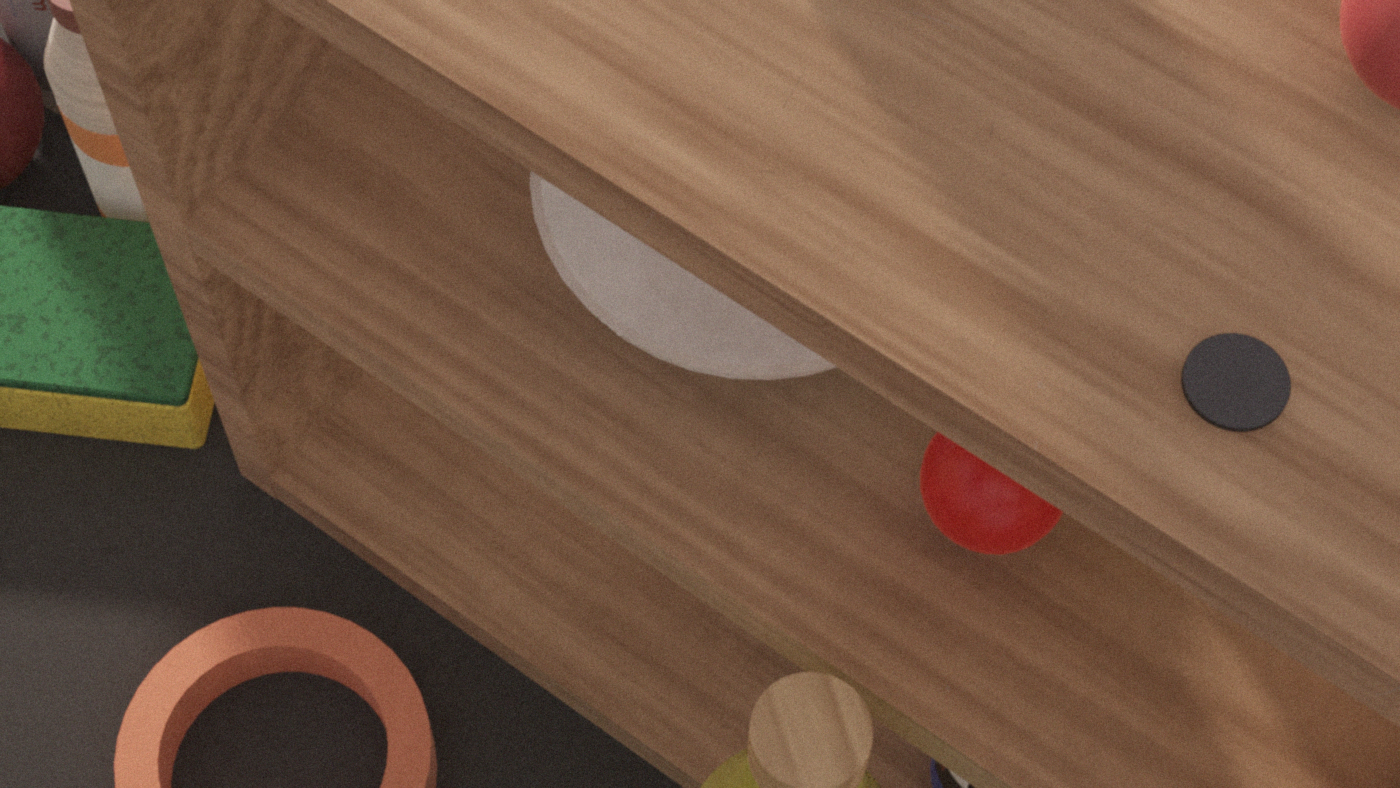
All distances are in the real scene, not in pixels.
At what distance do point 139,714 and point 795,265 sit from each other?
0.393 m

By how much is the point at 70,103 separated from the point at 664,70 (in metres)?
0.371

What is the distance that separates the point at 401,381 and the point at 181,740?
0.207 metres

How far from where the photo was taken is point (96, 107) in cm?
81.1

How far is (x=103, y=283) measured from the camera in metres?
0.850

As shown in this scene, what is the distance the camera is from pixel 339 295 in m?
0.679

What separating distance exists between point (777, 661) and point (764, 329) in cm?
17.9

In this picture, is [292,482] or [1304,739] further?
[292,482]

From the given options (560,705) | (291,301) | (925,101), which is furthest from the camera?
(560,705)

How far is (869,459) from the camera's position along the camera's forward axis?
0.658 m

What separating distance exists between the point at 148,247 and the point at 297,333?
0.096 meters

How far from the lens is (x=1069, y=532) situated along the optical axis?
2.128ft

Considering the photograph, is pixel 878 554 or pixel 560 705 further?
pixel 560 705

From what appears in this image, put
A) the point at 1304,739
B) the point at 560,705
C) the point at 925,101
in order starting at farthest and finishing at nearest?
the point at 560,705 → the point at 1304,739 → the point at 925,101

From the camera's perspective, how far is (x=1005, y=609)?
2.092 feet

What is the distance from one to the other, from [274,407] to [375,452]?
0.049m

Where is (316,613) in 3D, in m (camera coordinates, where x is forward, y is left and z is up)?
(0.811, 0.131, -0.075)

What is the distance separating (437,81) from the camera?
1.678ft

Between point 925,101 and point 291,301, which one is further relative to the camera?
point 291,301

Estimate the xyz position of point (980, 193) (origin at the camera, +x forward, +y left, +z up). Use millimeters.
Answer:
(495, -58, 42)

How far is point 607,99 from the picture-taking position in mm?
505

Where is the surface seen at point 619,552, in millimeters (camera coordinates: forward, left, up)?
(831, 28, -55)

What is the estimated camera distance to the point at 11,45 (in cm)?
89.2
